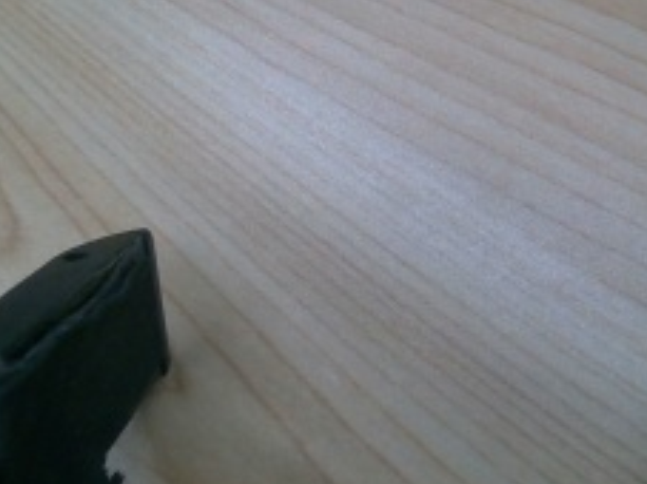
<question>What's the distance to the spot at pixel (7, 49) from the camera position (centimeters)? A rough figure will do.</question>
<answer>14</answer>
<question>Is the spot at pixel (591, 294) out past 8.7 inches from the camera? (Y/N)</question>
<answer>N</answer>
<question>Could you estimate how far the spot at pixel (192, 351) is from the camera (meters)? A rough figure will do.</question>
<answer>0.11</answer>
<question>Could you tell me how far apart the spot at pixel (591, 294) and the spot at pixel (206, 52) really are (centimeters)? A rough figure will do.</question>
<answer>9</answer>
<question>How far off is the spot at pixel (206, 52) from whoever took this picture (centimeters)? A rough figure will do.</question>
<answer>13</answer>
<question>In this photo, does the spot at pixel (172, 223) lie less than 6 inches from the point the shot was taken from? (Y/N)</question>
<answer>Y</answer>
